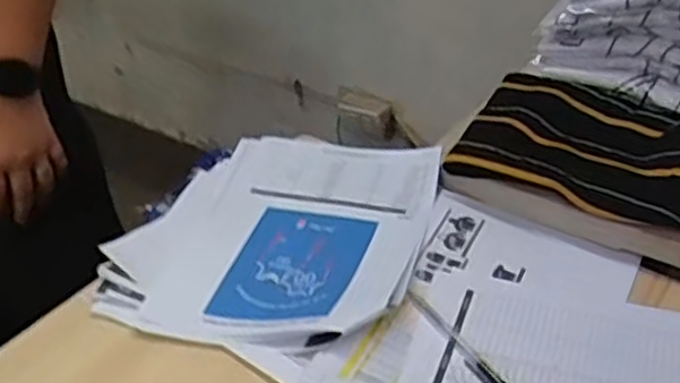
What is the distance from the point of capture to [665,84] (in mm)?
763

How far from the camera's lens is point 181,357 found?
66.4 centimetres

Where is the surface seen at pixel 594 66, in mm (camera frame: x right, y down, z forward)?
(287, -142, 811)

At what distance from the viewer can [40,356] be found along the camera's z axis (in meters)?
0.68

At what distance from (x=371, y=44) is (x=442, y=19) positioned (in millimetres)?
207

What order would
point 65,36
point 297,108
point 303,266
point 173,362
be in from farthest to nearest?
point 65,36
point 297,108
point 303,266
point 173,362

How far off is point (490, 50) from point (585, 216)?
0.96 metres

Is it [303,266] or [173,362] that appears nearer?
[173,362]

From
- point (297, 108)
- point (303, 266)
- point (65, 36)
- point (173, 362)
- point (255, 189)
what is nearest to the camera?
point (173, 362)

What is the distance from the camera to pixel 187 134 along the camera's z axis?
2327 millimetres

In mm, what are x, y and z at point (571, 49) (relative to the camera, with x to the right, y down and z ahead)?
(261, -161, 813)

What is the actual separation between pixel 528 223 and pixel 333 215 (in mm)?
201

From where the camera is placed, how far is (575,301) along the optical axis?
0.66 m

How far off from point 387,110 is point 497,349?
1079 millimetres

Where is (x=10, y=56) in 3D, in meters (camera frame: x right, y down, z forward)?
(-0.333, -0.141, 0.836)

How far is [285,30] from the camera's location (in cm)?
180.7

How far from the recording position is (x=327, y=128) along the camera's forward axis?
1.97 metres

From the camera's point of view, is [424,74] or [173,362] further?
[424,74]

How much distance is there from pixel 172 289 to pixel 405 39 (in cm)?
109.3

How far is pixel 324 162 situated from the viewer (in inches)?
33.25

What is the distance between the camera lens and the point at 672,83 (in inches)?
29.88

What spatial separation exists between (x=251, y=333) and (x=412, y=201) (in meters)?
0.22

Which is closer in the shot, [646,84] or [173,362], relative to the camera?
[173,362]
